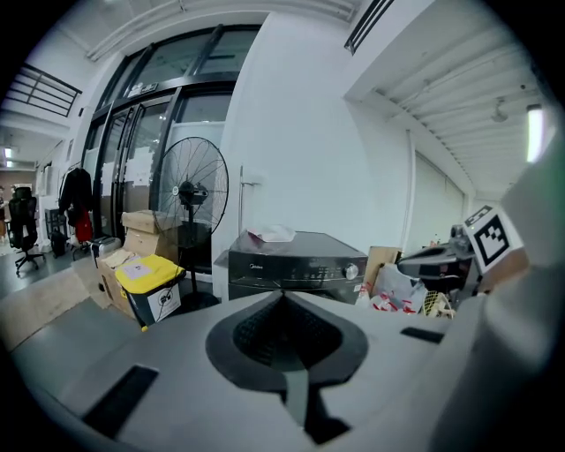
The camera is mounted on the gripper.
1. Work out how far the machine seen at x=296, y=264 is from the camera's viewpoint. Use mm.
about 476 mm
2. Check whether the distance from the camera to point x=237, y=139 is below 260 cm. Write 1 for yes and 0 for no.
1
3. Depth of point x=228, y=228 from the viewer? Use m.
about 1.152 m
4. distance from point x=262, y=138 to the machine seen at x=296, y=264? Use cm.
about 116.3 cm
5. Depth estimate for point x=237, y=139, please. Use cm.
about 106.7 cm
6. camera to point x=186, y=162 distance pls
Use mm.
about 1282 mm
